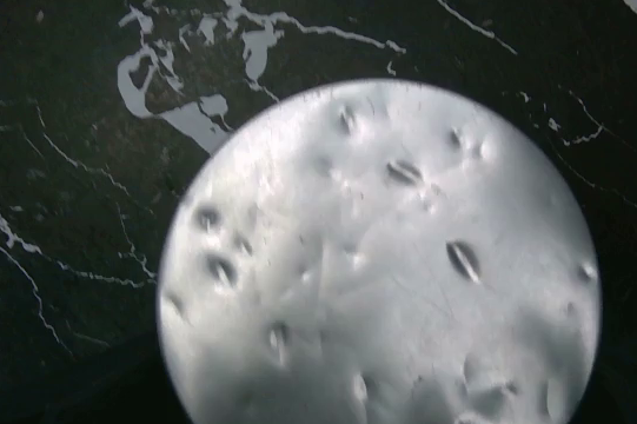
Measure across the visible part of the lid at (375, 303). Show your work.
Actual span ~ 8.0 cm
Edge pixels: (157, 303), (601, 303)
Span in pixels = 601 - 157 = 444 px
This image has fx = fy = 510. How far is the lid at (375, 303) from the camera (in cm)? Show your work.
Depth = focal length * actual span / span in pixels = 510 * 8.0 / 444 = 9.2 cm
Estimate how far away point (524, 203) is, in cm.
9.6
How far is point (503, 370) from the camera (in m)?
0.09
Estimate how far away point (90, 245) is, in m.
0.15
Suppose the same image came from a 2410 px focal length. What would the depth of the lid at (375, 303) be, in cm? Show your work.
Depth = focal length * actual span / span in pixels = 2410 * 8.0 / 444 = 43.4 cm
